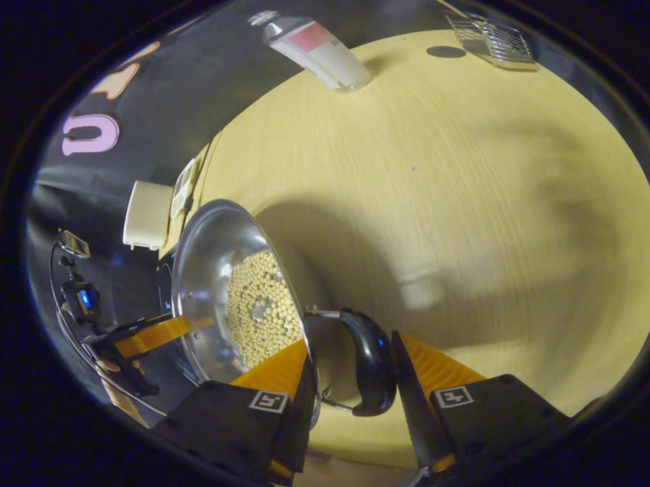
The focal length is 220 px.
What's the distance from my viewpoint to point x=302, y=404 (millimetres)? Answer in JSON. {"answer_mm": 68}
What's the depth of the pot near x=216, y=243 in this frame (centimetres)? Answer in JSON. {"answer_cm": 25.6}
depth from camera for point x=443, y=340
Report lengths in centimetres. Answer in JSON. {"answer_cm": 13.1}
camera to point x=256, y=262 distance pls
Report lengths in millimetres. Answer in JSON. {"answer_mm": 247}
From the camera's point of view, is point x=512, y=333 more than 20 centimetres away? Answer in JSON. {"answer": false}
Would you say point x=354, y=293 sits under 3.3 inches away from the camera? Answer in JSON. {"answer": false}
